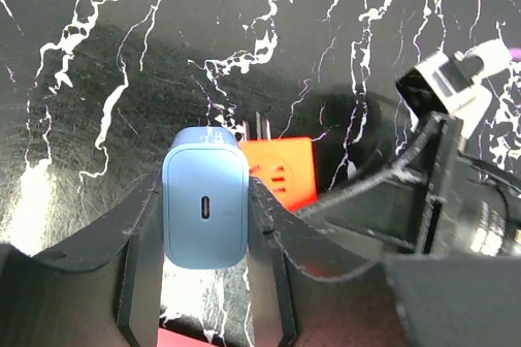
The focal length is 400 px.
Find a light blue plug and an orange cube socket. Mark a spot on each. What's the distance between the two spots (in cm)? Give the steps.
Light blue plug: pixel (205, 165), depth: about 12.9 cm
Orange cube socket: pixel (281, 162), depth: about 25.0 cm
Difference across the image: about 4.5 cm
Depth difference = 25.0 - 12.9 = 12.1 cm
Total distance = sqrt(difference across the image^2 + depth difference^2) = sqrt(4.5^2 + 12.1^2) = 12.9 cm
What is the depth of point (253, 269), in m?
0.126
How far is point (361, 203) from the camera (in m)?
0.230
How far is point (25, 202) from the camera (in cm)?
26.8
